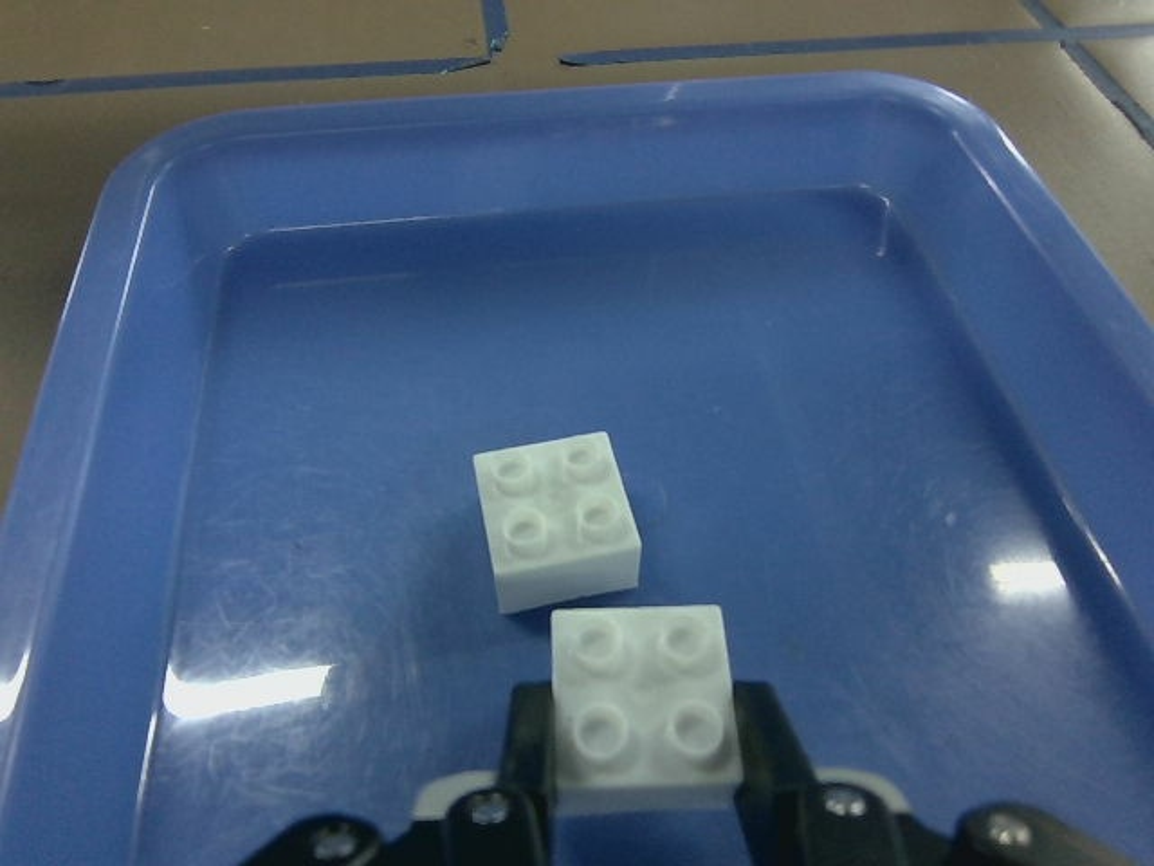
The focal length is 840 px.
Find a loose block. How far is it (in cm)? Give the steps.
Pixel: (556, 516)
Endpoints: (545, 443), (574, 597)
Size in the image = √((574 - 545)² + (597 - 443)²) = 157 px
Actual size ≈ 3.5 cm
Depth = focal length × actual size / size in the image = 840 × 3.5 / 157 = 18.7 cm
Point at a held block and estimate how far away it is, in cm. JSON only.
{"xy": [644, 702], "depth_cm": 14.5}
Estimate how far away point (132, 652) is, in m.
0.175
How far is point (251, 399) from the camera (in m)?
0.226
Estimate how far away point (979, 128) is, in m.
0.256
